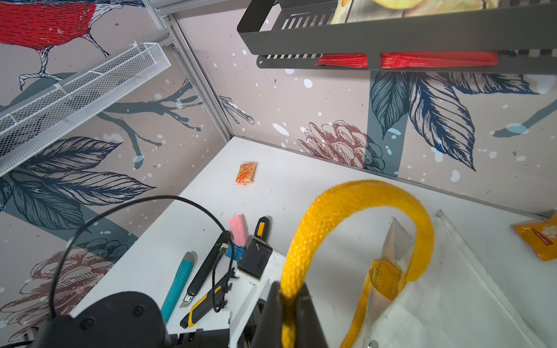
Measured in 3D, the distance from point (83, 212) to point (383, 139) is 82 cm.
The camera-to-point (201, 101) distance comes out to 76 cm.
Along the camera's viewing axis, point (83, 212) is 58 cm out.
